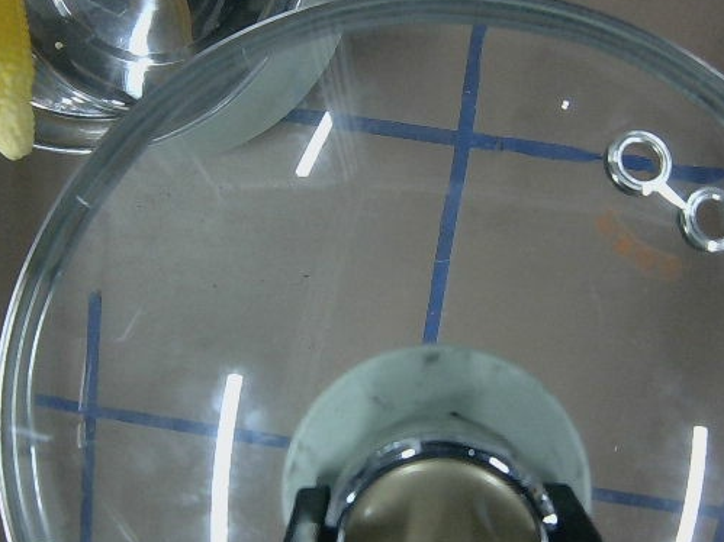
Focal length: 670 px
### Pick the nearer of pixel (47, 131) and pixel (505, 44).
Pixel (47, 131).

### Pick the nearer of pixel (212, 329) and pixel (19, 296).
Pixel (19, 296).

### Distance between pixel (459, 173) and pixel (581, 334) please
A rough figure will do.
Around 140 millimeters.

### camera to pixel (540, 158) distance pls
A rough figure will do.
Around 443 millimeters.

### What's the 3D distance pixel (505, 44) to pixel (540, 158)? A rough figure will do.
Around 77 millimeters.

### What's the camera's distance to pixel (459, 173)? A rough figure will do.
Around 452 millimeters.

